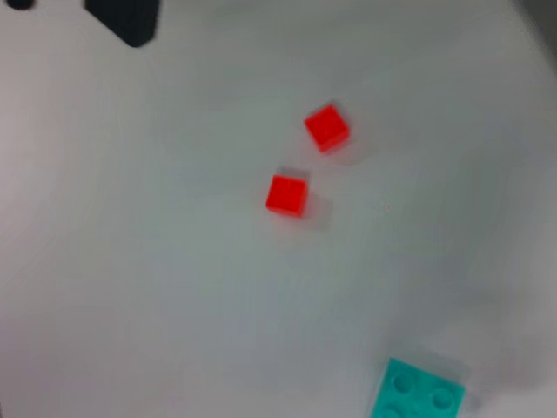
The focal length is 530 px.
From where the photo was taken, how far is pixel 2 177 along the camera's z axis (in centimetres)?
28.2

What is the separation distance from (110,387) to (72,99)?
0.151m

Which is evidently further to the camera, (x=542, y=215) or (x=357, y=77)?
(x=357, y=77)

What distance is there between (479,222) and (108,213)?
0.179 meters

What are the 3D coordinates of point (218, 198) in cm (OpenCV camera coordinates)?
(-3.2, -0.6, 26.1)

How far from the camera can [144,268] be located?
0.258 metres

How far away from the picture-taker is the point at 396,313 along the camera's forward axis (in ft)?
0.772

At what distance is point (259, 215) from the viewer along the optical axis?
25.6cm

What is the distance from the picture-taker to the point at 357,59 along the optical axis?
0.268 meters

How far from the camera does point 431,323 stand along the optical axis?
232 millimetres

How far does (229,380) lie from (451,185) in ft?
0.445

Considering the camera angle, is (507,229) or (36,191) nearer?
(507,229)

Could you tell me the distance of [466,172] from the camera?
9.68 inches

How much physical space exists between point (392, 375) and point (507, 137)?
4.78 inches

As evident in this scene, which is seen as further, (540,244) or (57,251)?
(57,251)

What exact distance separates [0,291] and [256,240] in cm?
13.2

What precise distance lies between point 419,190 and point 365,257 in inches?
1.60

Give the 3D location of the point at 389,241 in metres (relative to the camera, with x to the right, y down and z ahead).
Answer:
(0.049, 0.014, 0.244)

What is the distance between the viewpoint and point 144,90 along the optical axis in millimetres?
282

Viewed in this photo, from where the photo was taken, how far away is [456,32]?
0.864 feet

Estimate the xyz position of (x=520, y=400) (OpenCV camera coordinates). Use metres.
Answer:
(0.098, 0.078, 0.220)
